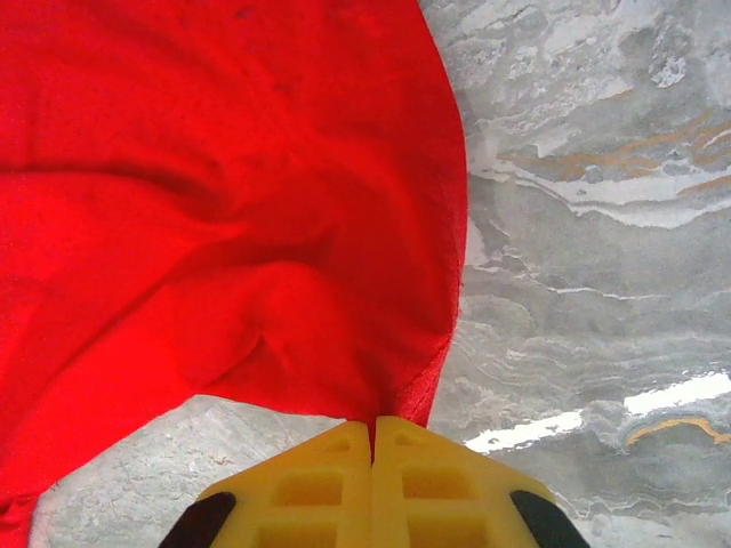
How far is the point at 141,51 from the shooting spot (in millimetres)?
205

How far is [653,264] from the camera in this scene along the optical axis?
0.481 feet

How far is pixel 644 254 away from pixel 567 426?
69 mm

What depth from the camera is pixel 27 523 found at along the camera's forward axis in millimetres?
315

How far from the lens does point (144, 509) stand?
0.269 metres

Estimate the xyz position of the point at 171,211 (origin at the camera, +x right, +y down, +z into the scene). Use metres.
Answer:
(-0.095, -0.031, 0.216)

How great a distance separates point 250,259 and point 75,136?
4.81 inches

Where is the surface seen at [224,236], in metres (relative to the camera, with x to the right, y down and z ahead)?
(-0.067, -0.018, 0.209)

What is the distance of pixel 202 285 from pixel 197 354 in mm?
35

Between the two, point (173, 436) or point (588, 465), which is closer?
point (588, 465)

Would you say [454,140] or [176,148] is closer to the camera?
[454,140]

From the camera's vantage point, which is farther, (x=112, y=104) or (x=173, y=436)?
(x=173, y=436)

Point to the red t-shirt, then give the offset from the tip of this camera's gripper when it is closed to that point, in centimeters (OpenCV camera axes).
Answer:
[230, 206], offset (-6.4, -6.7, 11.3)

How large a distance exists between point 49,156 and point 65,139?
0.054 feet

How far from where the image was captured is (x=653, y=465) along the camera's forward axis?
0.157 metres

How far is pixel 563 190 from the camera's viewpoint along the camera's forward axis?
0.501 feet

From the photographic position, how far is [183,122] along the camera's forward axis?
0.675ft

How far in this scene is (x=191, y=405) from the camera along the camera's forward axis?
23.7cm
